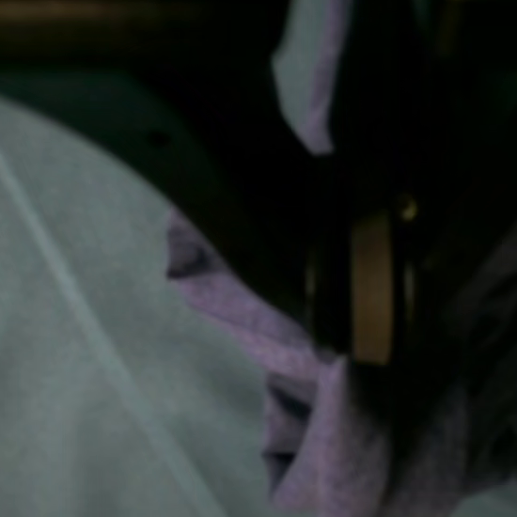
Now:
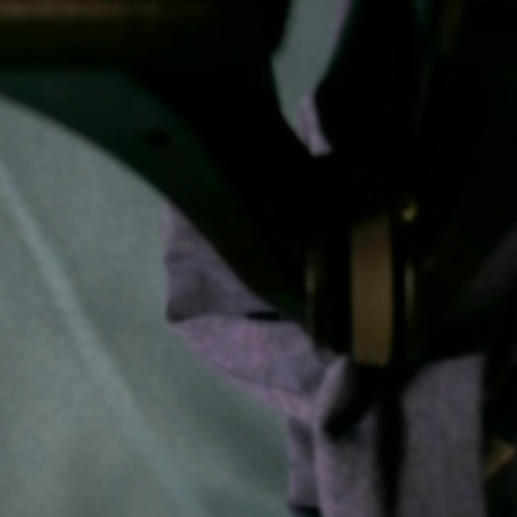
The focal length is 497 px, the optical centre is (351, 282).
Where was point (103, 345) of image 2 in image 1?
[105, 331]
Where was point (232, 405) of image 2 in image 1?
[216, 382]
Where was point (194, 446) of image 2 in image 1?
[183, 416]
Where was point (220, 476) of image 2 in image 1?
[206, 440]
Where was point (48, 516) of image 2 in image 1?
[59, 474]
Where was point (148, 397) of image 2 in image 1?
[144, 374]
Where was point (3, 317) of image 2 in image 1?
[19, 307]
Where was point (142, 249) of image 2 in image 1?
[137, 251]
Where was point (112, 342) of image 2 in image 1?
[112, 329]
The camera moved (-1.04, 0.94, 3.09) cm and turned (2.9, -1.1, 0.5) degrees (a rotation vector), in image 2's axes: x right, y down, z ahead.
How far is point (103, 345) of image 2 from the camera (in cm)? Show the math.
Same point in image 1: (105, 331)
Lens distortion: small
Without the rotation = (105, 331) rotated by (-2.9, 1.1, -0.5) degrees = (116, 358)
Disparity in x = 116 - 103 = 13 px
Pixels from centre = 116 - 351 = -235 px
Depth = (focal length * move right - pixels from centre * move ahead) / disparity = (497 * (-1.04) - (-235) * 3.09) / 13 = (-516.88 - (-726.15)) / 13 = 209.27 / 13 = 16.1 cm
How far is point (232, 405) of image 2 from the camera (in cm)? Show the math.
Same point in image 1: (216, 382)
Lens distortion: small
Without the rotation = (216, 382) rotated by (-2.9, 1.1, -0.5) degrees = (226, 409)
Disparity in x = 226 - 232 = -6 px, too small to triangulate
Depth by eye ~ 17.8 cm
